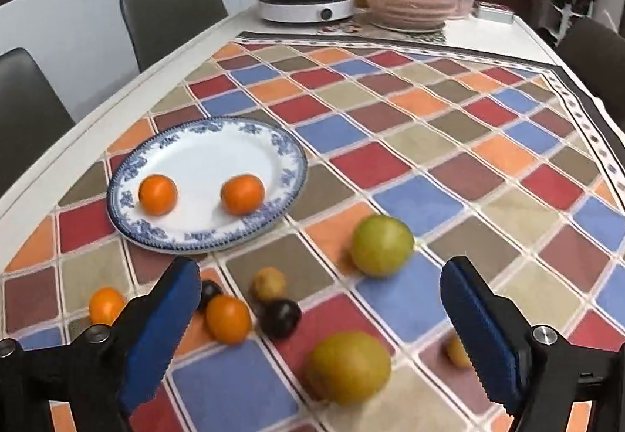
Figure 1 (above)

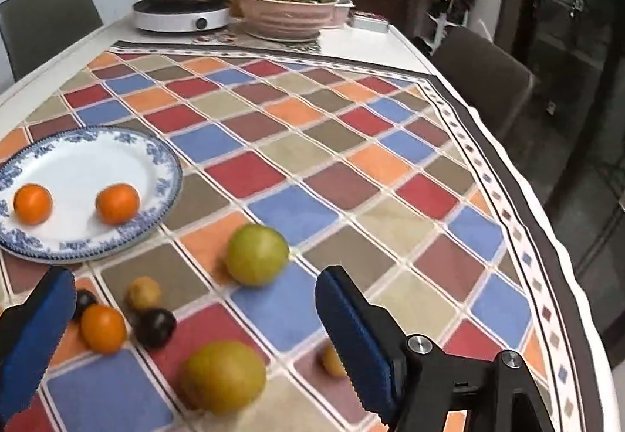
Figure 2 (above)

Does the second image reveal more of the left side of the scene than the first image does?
no

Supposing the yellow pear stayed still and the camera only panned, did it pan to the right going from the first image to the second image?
yes

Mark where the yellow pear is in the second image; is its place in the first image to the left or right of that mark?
right

